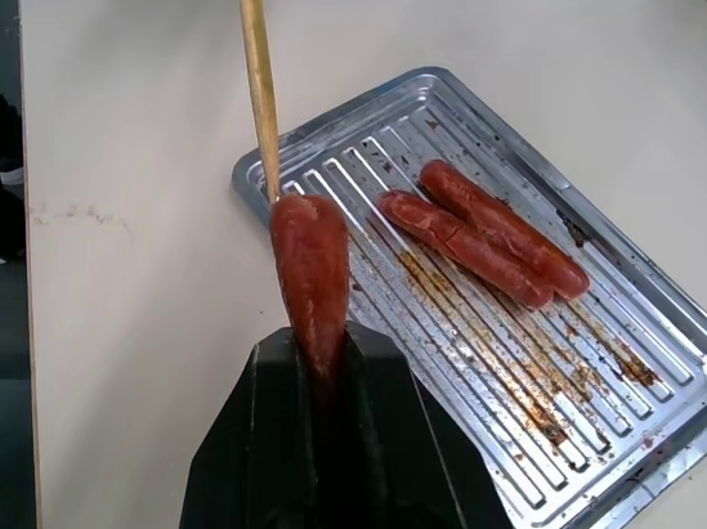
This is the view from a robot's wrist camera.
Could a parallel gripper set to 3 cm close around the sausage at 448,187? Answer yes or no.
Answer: yes
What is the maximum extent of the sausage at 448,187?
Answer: 9.3 cm
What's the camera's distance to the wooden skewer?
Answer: 11.3 cm
